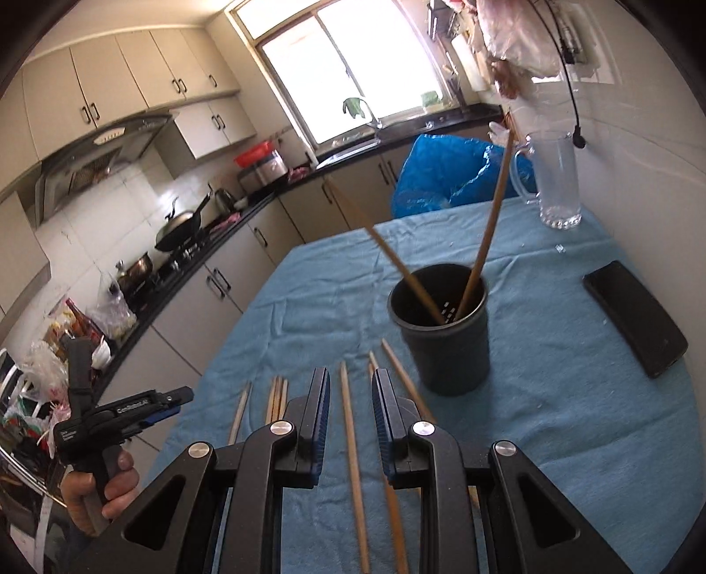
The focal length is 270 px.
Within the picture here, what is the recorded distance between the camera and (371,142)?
58.06 inches

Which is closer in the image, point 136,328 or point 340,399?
point 340,399

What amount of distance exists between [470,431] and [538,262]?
0.826 ft

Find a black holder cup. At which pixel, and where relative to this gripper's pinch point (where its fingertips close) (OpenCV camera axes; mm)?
(443, 334), offset (65, -16, 49)

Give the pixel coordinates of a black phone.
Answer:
(636, 317)

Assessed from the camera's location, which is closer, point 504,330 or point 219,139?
point 504,330

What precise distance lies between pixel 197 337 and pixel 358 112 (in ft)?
5.292

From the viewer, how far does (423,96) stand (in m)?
1.412

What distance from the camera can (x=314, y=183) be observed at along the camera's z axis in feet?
4.950

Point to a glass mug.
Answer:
(556, 181)

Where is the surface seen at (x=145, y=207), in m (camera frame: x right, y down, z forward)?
(-1.281, -0.617, 1.270)

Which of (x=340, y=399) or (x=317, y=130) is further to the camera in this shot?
(x=317, y=130)

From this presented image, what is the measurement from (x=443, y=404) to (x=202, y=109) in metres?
2.137

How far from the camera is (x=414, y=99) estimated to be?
4.835ft

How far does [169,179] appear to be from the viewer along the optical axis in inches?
56.05

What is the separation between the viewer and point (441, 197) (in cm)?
72.8

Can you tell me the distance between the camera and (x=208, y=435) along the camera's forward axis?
1.040 feet

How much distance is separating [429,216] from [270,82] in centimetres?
198.0

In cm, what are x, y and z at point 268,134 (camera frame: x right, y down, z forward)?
(-64.8, -139.0, 182.2)

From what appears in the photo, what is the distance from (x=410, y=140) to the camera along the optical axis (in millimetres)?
1200
